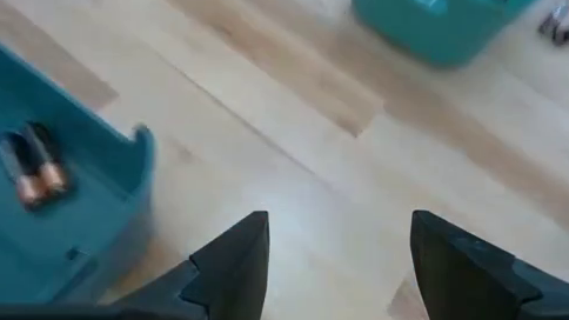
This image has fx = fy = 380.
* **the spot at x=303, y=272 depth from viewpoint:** 23 cm
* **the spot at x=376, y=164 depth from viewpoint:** 27 cm
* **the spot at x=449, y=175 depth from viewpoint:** 27 cm
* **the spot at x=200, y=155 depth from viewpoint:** 26 cm
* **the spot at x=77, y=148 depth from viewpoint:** 25 cm
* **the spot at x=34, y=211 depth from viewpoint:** 23 cm
